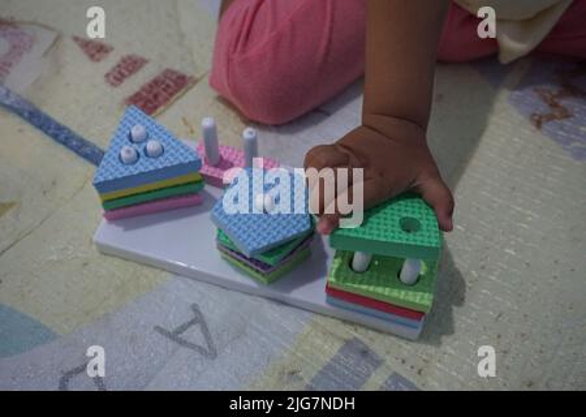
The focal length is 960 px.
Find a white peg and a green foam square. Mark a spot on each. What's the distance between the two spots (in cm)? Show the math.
White peg: at (210, 141), depth ~ 58.9 cm
Green foam square: at (384, 280), depth ~ 54.2 cm
Gap in the image plane ~ 13.1 cm
Depth gap = 58.9 - 54.2 = 4.7 cm
Total distance = sqrt(gap in the image plane**2 + depth gap**2) = sqrt(13.1**2 + 4.7**2) = 13.9 cm
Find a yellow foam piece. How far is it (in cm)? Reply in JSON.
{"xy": [153, 186], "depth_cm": 57.8}
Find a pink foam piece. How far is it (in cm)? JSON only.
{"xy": [153, 207], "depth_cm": 59.4}
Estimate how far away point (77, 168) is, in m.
0.639
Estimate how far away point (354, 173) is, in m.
0.534
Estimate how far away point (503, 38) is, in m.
0.672
